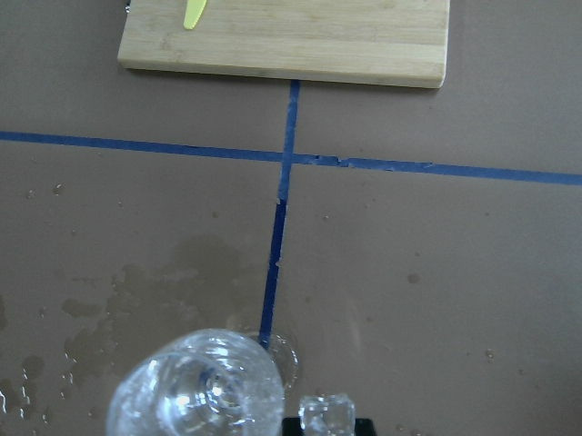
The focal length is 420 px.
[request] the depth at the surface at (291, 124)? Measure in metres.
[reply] 0.417 m
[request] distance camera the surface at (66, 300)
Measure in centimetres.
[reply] 40.3 cm
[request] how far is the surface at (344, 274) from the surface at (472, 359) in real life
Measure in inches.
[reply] 5.0 in
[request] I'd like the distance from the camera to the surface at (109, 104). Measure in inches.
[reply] 17.5 in
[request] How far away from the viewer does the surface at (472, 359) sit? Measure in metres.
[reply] 0.353 m
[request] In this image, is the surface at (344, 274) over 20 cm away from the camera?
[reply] yes
